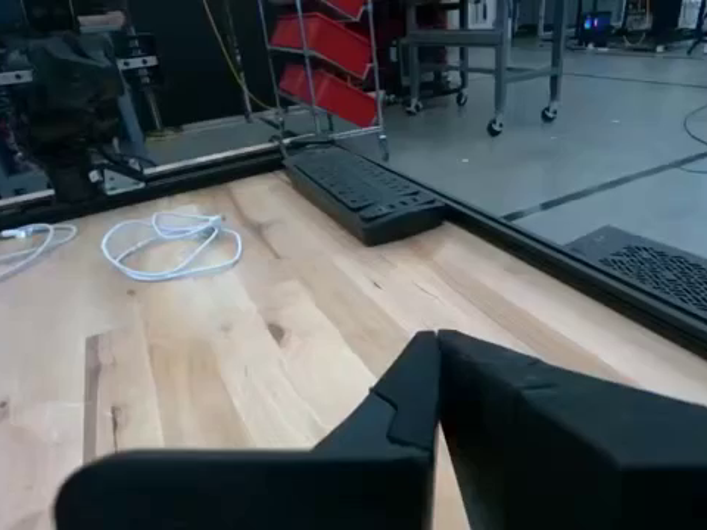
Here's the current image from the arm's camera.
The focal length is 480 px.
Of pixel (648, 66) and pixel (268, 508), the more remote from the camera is pixel (648, 66).
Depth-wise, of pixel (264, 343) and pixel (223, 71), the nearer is pixel (264, 343).
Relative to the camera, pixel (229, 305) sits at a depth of 0.42m.
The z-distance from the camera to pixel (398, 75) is 4.18m.
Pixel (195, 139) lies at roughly 3.88m from the camera.
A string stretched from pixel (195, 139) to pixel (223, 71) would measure 0.67m.
